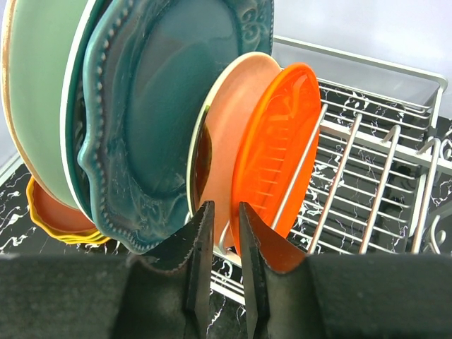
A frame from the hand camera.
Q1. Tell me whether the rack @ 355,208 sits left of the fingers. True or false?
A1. False.

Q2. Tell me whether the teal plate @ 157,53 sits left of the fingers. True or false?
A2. True.

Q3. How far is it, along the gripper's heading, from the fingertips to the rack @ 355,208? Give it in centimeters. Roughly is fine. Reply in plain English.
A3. The forward distance from the fingertips along the gripper's axis to the rack @ 355,208 is 15 centimeters.

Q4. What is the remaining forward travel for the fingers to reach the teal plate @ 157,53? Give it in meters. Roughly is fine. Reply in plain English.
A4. Along where the gripper points, the separation between its tips and the teal plate @ 157,53 is 0.05 meters.

